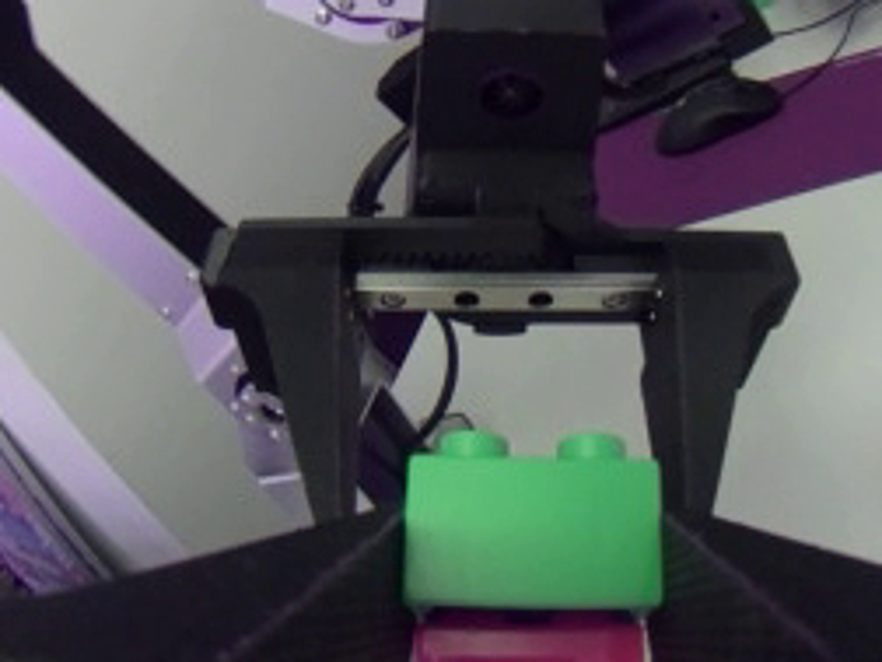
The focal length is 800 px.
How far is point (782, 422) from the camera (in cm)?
39.9
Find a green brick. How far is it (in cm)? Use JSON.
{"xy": [530, 530], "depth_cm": 9.6}
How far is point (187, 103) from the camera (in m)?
1.492
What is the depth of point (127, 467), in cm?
118.7
